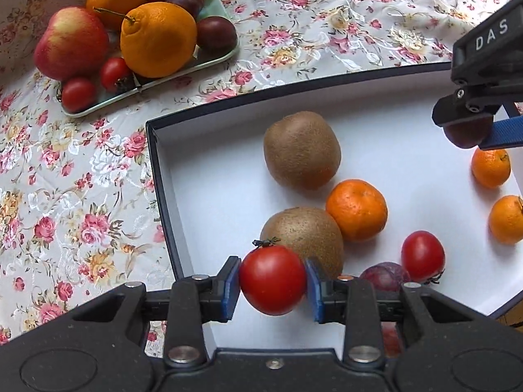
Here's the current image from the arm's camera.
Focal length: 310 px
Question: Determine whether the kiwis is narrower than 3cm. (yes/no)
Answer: no

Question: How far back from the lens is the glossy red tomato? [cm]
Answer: 12.6

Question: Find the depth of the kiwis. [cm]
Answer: 19.1

